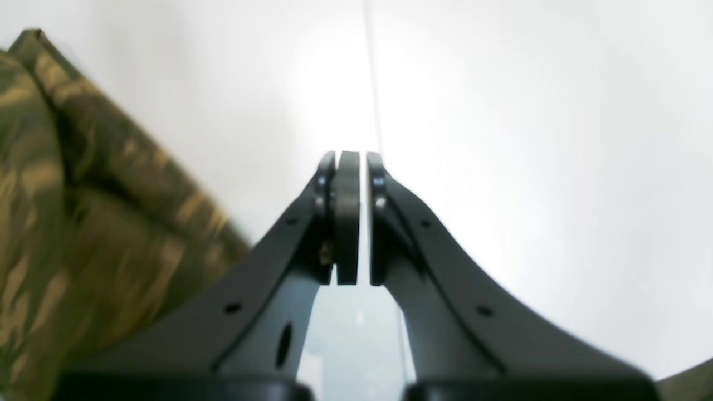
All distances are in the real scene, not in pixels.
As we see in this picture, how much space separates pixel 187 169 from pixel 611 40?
0.307 meters

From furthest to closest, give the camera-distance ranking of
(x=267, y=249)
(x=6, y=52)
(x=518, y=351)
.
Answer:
(x=6, y=52) → (x=267, y=249) → (x=518, y=351)

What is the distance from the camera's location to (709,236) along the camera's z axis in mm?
232

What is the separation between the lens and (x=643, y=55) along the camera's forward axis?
0.699ft

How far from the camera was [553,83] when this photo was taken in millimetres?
214

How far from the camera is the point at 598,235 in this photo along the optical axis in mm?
228

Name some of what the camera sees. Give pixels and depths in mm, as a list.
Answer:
- shirt [83, 195]: 202 mm

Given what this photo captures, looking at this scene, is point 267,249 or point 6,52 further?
point 6,52

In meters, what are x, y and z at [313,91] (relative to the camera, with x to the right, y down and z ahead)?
(-0.030, -0.074, 0.207)

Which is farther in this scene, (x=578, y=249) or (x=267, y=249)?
(x=578, y=249)

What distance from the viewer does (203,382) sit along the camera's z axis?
0.039 meters

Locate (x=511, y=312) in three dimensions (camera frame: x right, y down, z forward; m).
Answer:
(0.029, 0.021, 0.057)

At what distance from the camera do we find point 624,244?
0.752ft

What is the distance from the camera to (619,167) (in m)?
0.223

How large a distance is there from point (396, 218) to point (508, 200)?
0.163m

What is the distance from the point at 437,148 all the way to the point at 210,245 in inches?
6.73

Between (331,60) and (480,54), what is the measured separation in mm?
102

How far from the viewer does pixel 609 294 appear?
232mm
